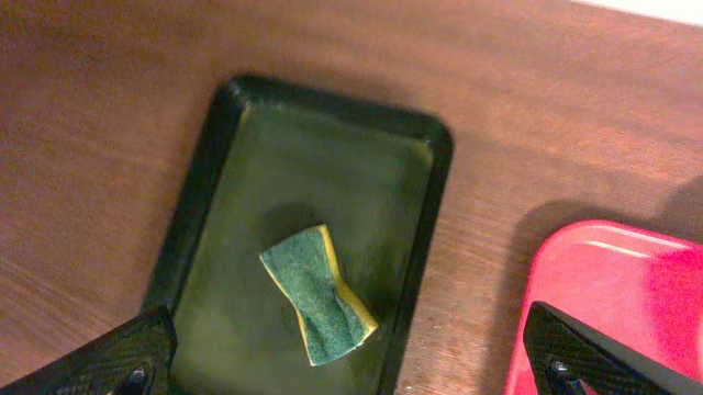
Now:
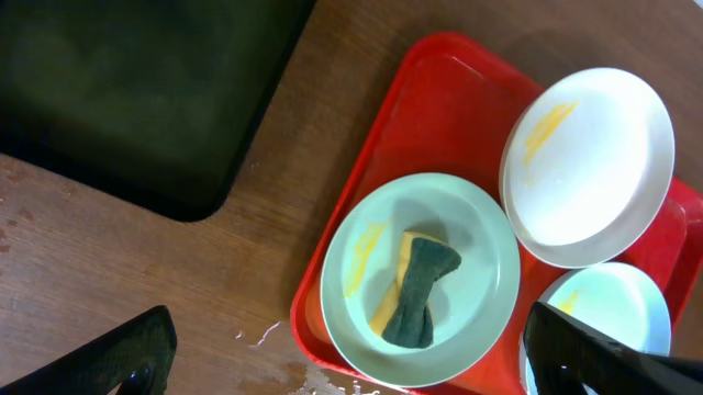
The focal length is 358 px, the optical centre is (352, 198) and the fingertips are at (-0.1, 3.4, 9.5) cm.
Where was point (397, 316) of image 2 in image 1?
out of view
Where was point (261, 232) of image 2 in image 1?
out of view
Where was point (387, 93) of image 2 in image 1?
[524, 296]
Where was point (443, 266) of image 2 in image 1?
out of view
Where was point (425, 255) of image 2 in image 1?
out of view
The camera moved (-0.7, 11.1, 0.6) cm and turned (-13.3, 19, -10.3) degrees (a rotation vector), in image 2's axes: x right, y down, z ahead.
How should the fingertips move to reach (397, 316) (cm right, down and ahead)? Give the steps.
Match in image 1: out of view, so can't triangulate
Depth ≈ 29.4 cm
Right of the camera = (x - centre x) * depth / focal length = (397 - 352) * 29.4 / 358 = 3.7 cm
Down from the camera = (y - centre y) * depth / focal length = (316 - 198) * 29.4 / 358 = 9.7 cm
Offset = (right, down, depth) - fingertips = (3.7, 9.7, 29.4) - (-0.1, 3.4, 9.5) = (3.8, 6.3, 19.9) cm
Between the fingers? no
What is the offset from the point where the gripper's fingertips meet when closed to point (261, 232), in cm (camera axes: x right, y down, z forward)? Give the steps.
Match in image 1: out of view, so can't triangulate
Depth ≈ 28.7 cm
Right of the camera = (x - centre x) * depth / focal length = (261 - 352) * 28.7 / 358 = -7.3 cm
Down from the camera = (y - centre y) * depth / focal length = (232 - 198) * 28.7 / 358 = 2.7 cm
Offset = (right, down, depth) - fingertips = (-7.3, 2.7, 28.7) - (-0.1, 3.4, 9.5) = (-7.2, -0.7, 19.2) cm
Between the fingers? no
